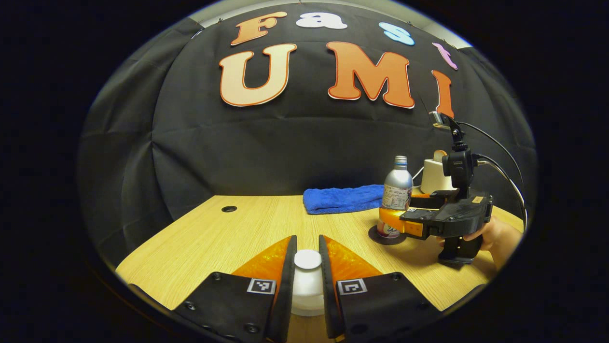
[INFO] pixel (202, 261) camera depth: 200 millimeters.
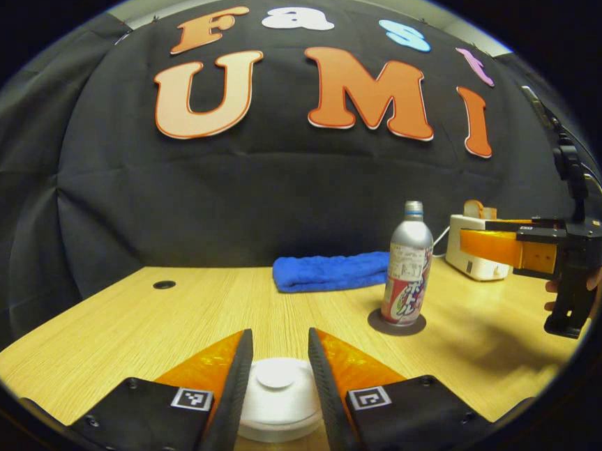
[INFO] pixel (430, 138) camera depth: 505 millimeters.
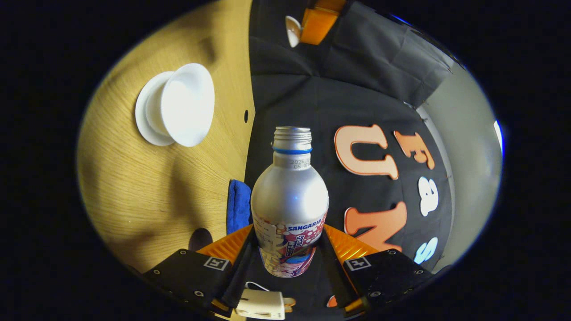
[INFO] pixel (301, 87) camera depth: 589 millimeters.
